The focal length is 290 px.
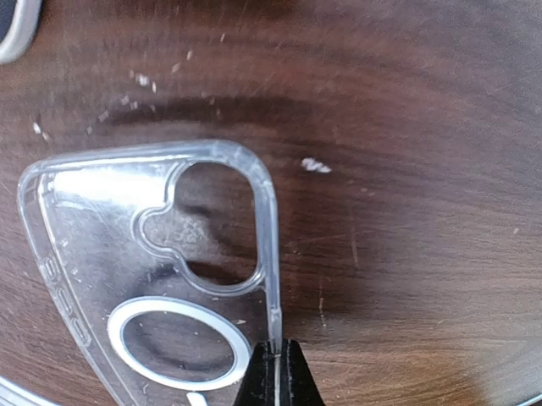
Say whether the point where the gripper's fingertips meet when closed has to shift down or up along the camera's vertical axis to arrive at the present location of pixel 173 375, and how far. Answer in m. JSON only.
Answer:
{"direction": "down", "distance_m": 0.024}

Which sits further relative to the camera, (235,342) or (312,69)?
(235,342)

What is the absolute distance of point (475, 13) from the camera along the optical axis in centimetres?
7.4

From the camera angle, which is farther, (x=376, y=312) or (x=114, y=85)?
(x=376, y=312)

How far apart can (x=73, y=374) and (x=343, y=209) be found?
0.550ft

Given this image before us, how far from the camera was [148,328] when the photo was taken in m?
0.10

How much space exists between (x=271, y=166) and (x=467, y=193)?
0.245 ft

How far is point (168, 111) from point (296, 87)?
40mm

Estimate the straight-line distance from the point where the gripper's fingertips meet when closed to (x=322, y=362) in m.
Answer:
0.03

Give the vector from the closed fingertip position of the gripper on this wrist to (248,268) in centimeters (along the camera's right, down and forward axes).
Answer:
(-1.1, -3.2, 0.2)

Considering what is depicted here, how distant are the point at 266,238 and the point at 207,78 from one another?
2.11 inches

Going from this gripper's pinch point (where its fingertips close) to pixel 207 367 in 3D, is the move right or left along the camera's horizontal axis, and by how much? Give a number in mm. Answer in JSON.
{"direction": "left", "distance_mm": 30}

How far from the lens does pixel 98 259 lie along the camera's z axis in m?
0.09

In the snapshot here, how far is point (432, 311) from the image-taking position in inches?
4.20

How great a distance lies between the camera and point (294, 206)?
0.09 metres

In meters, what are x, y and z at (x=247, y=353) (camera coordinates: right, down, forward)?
(-0.011, 0.060, 0.102)

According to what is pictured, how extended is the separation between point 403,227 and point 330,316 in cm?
4.4

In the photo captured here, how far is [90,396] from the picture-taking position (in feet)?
0.39

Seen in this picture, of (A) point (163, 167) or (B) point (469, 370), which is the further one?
(B) point (469, 370)

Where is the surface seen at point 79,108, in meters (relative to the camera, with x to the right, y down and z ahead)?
(-0.068, -0.032, 0.080)

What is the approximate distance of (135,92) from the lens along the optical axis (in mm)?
80

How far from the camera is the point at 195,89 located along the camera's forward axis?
3.17 inches

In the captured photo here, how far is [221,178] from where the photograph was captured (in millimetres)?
87

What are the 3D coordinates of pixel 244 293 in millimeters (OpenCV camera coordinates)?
(-11, 32, 96)

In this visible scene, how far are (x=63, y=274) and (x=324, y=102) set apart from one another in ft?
0.39
